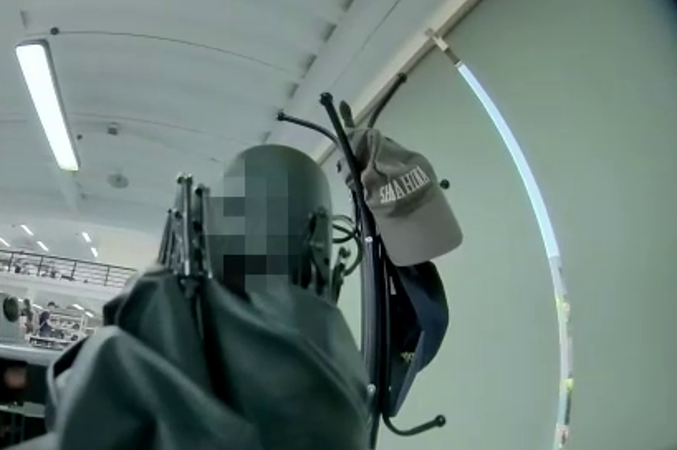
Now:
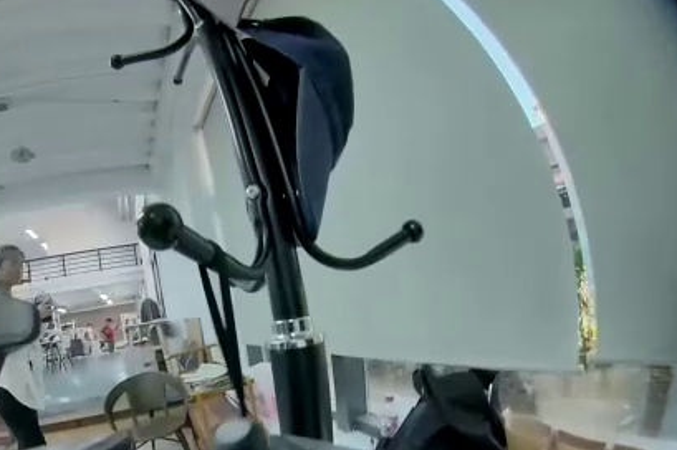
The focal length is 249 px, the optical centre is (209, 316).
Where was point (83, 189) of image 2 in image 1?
[157, 223]
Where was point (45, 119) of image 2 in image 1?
[146, 155]
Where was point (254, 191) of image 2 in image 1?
[372, 388]
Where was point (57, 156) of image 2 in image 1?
[144, 188]
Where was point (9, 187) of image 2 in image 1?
[90, 199]
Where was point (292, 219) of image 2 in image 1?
[382, 405]
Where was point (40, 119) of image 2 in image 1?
[142, 154]
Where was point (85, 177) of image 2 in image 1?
[161, 213]
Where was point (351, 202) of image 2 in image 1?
hidden
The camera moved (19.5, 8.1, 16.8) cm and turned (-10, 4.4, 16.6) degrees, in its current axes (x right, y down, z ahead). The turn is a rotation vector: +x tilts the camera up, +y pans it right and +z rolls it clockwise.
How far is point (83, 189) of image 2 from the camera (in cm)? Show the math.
Match in image 1: (157, 223)
Lens distortion: too large to triangulate
Estimated depth ≈ 251.5 cm
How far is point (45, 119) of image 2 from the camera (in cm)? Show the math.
Match in image 1: (146, 155)
Lens distortion: too large to triangulate
Estimated depth ≈ 155.7 cm
